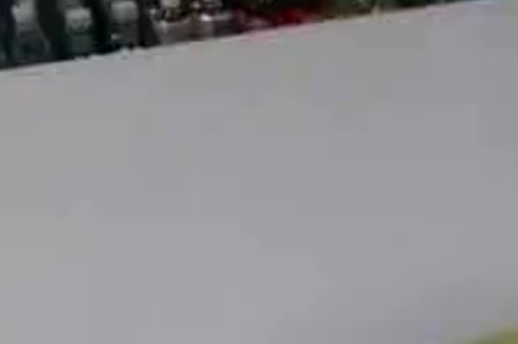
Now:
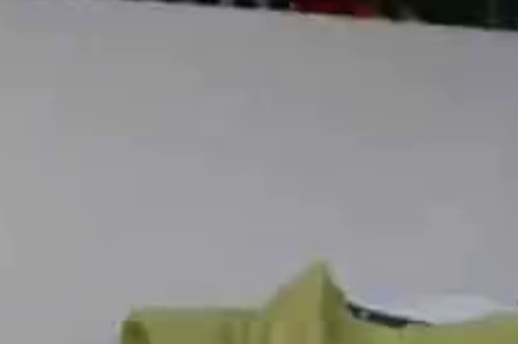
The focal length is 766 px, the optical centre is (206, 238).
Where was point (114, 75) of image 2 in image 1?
[63, 211]
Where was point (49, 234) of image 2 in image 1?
out of view
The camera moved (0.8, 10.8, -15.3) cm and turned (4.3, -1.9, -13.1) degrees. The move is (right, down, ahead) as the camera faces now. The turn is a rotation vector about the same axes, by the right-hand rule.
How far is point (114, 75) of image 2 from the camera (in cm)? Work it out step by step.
Same point in image 1: (63, 211)
Lens distortion: small
Without the rotation = (63, 211) rotated by (-4.3, 1.9, 13.1) degrees = (92, 239)
Disparity in y = 239 - 75 = 164 px
Pixels from centre = 239 - 238 = 1 px
Depth = (focal length × move down - pixels from centre × move ahead) / disparity = (766 × 10.8 - 1 × (-15.3)) / 164 = (8272.8 - (-15.3)) / 164 = 8288.1 / 164 = 50.5 cm
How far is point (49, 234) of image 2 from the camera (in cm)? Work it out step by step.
Same point in image 1: out of view, so can't triangulate
Depth by eye ≈ 33.1 cm
